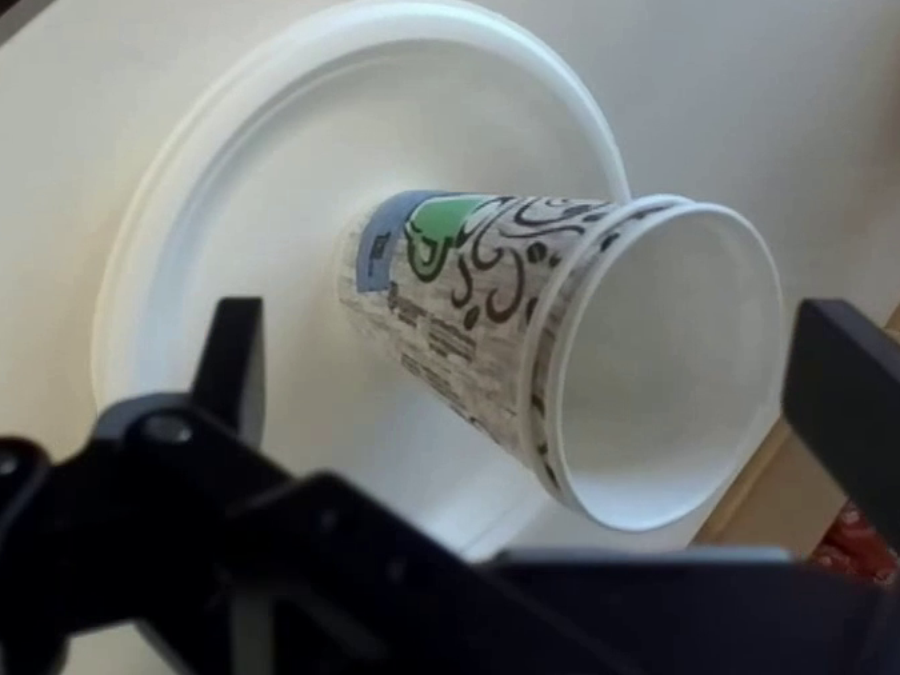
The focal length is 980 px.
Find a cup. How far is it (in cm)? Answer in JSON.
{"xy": [578, 312], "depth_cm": 23.1}
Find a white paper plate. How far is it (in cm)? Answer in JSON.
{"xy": [406, 92], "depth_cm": 33.8}
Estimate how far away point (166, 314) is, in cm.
30.1
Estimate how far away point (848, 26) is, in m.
0.479
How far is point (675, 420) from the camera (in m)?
0.269
